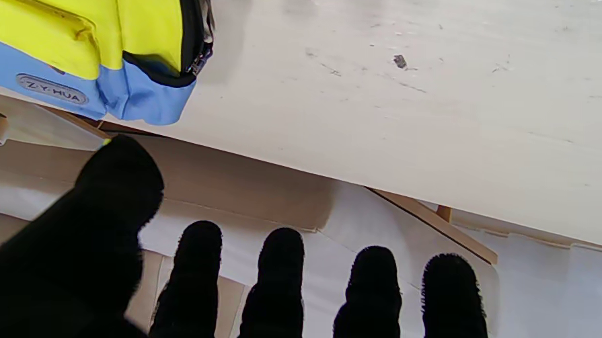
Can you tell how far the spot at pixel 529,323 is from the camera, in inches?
The camera is 21.0 inches from the spot at pixel 529,323.

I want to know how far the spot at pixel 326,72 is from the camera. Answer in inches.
It's about 11.7 inches away.

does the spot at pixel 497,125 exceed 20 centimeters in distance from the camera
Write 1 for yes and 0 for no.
1

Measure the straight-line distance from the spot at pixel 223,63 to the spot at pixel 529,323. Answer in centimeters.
Best guess: 53.2 centimeters.

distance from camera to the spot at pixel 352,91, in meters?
Its depth is about 0.314 meters.

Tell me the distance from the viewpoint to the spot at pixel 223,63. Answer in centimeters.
The camera is 32.5 centimeters from the spot at pixel 223,63.

